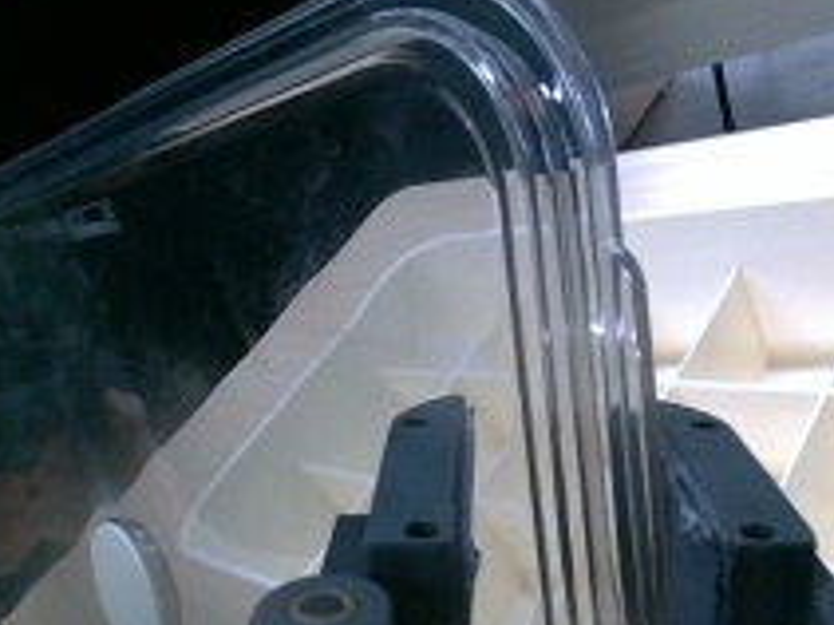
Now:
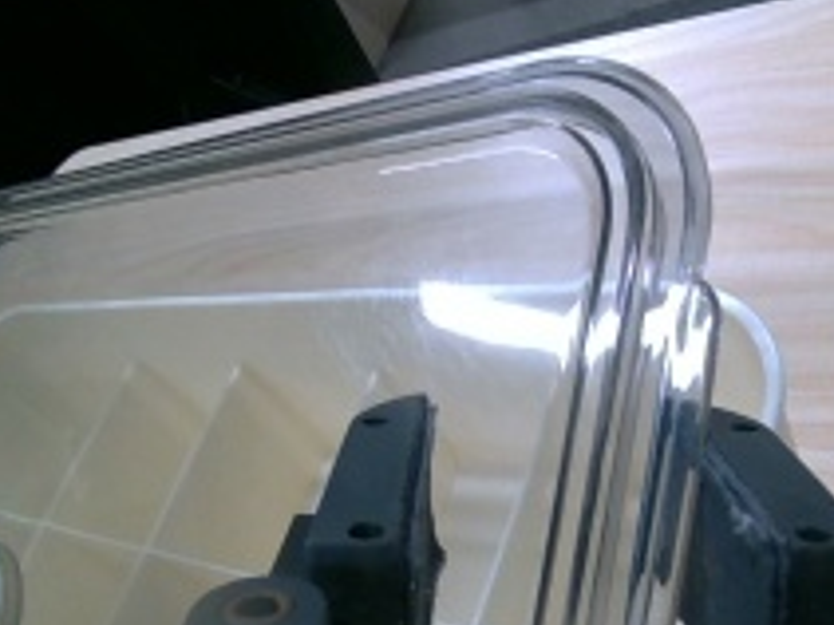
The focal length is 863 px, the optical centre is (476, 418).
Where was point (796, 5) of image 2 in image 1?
out of view
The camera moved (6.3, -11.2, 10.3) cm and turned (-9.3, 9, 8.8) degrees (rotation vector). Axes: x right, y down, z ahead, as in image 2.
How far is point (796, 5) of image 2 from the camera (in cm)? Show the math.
Same point in image 1: out of view, so can't triangulate
Depth ≈ 29.8 cm
